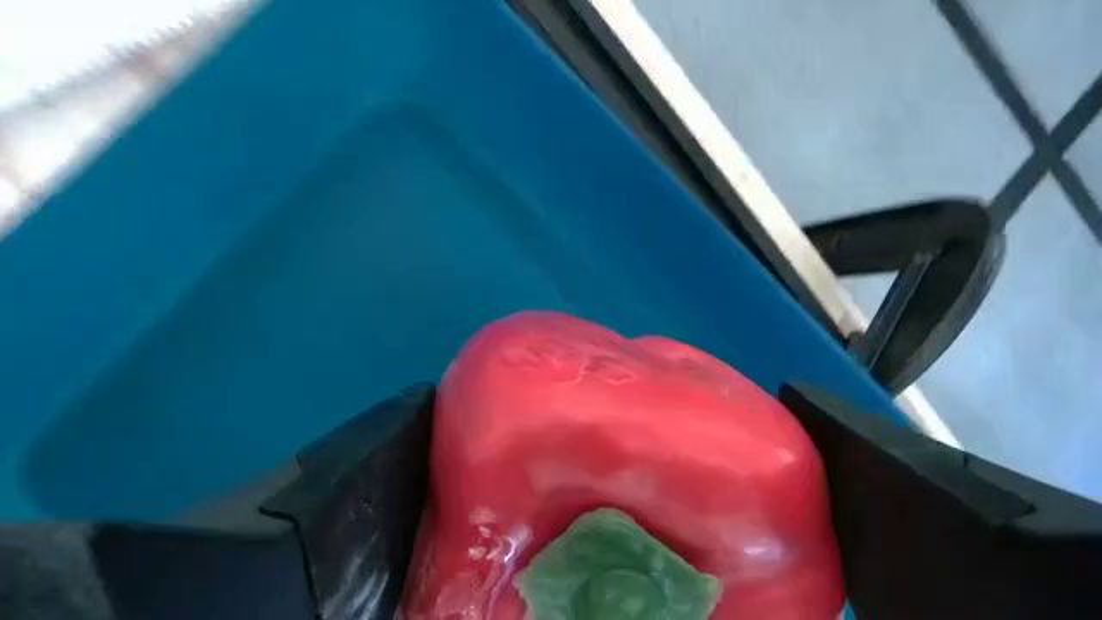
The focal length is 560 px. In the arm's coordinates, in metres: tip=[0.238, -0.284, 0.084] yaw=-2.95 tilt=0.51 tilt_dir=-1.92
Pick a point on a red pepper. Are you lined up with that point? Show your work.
Red pepper: pixel (629, 465)
Where the gripper would land: (611, 409)
Offset right in the picture ≈ -0.008 m, after correcting for the viewing angle (in raw pixels, the point is right of the landing spot)
Offset up in the picture ≈ -0.006 m
Picture right, in the arm's axes = (cos(yaw), sin(yaw)) = (cos(-2.95), sin(-2.95)) = (-0.982, -0.190)
Picture up, in the arm's axes = (-sin(yaw), cos(yaw)) = (0.190, -0.982)
Move = offset right × picture right + offset up × picture up = -0.008 × (-0.982, -0.190) + (-0.006) × (0.190, -0.982) = (0.007, 0.007) m
Goal = tip + move = (0.238, -0.284) + (0.007, 0.007) = (0.245, -0.277) m
Length of the move = √(0.007² + 0.007²) = 0.010 m
Lined up (within 0.02 m)? 0.010 < 0.02, so yes
